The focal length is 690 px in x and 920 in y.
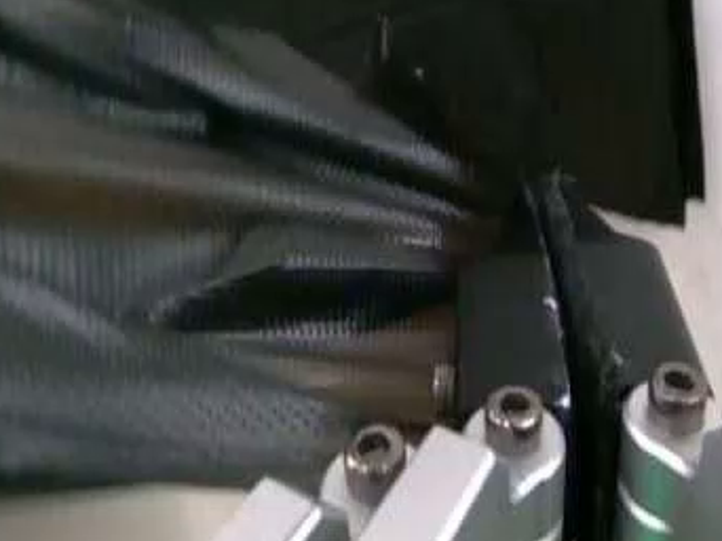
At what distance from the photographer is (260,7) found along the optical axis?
0.376 m

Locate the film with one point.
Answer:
(554, 311)

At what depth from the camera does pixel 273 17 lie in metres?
0.378

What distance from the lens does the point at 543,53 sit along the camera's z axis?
1.159ft

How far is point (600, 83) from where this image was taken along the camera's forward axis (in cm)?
35.2

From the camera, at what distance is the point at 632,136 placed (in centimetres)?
36.1

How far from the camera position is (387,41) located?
0.374 metres

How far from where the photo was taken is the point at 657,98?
34.5 centimetres

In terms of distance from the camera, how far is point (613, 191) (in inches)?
15.10
